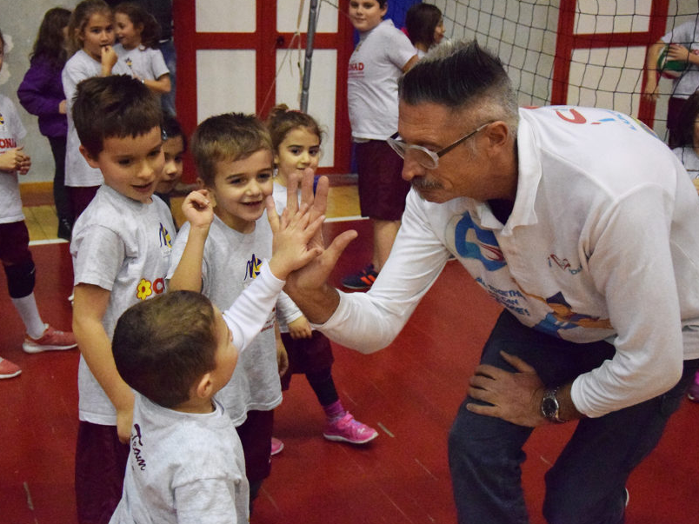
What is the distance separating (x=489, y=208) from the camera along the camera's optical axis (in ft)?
6.30

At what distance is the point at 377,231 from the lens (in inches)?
184

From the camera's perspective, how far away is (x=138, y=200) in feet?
7.18

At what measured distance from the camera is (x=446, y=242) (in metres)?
2.13

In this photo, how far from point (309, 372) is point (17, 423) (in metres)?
1.10

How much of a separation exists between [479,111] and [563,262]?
1.22 feet

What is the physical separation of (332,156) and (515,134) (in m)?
5.35

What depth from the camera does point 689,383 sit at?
2.18m

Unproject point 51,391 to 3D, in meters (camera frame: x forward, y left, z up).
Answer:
(3.39, 1.17, -0.51)

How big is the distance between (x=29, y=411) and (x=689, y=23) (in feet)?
15.3

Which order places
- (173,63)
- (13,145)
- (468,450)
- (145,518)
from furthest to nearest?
(173,63) → (13,145) → (468,450) → (145,518)

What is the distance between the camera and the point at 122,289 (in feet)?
6.97

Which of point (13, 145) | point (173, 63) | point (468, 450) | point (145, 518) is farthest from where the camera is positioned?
point (173, 63)

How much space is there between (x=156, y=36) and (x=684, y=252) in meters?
3.61

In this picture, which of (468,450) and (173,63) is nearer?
(468,450)

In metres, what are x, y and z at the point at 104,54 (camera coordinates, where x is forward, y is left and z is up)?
(3.95, 1.13, 0.96)

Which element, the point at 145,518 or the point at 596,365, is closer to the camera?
the point at 145,518

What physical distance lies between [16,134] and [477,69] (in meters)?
2.33

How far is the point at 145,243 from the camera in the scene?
7.07 feet

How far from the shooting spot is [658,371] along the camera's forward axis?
1814 mm

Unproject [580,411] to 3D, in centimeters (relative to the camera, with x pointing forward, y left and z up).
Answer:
(198, -52, -34)

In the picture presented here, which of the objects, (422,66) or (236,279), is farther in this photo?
(236,279)

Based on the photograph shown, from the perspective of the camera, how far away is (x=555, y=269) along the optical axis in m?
1.90
